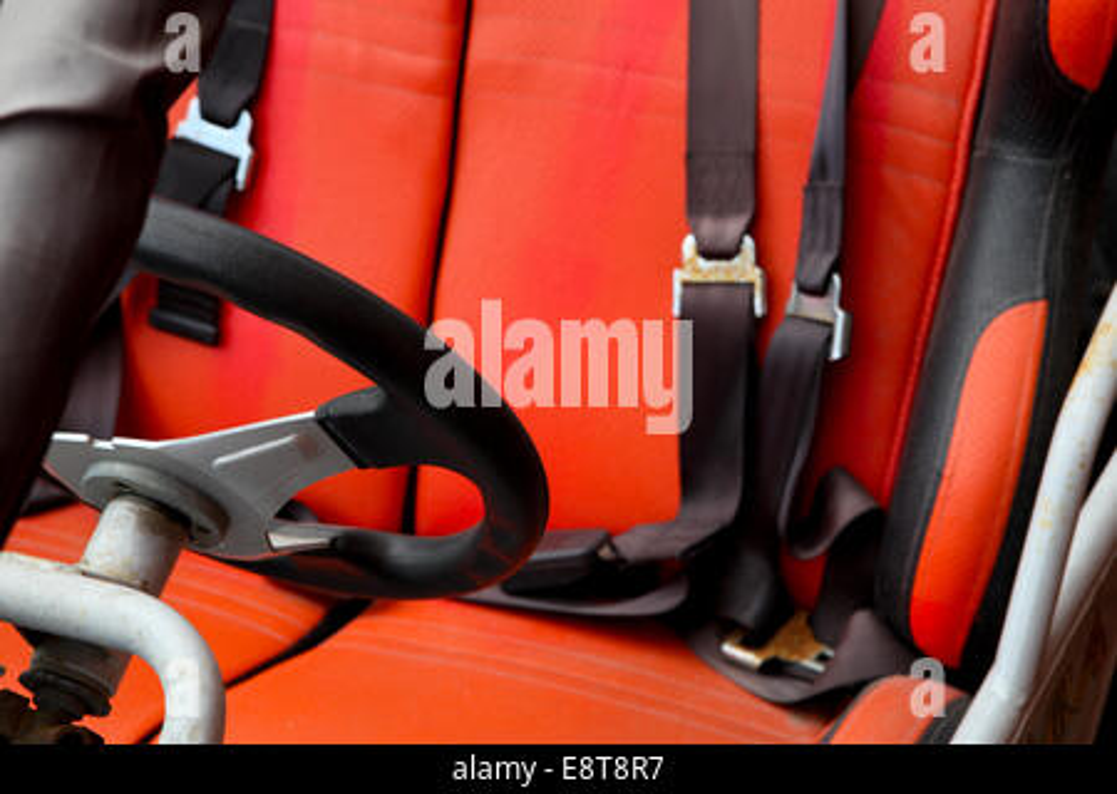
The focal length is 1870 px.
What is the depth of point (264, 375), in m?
1.25
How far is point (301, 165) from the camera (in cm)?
122.5
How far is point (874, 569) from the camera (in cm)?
119.8
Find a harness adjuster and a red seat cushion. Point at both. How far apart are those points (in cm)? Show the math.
Harness adjuster: at (780, 648), depth ≈ 121.7 cm
Red seat cushion: at (502, 686), depth ≈ 116.2 cm
Gap across the image ≈ 18.0 cm
Depth gap = 121.7 − 116.2 = 5.5 cm
Total distance = √(gap across the image² + depth gap²) = √(18.0² + 5.5²) = 18.8 cm
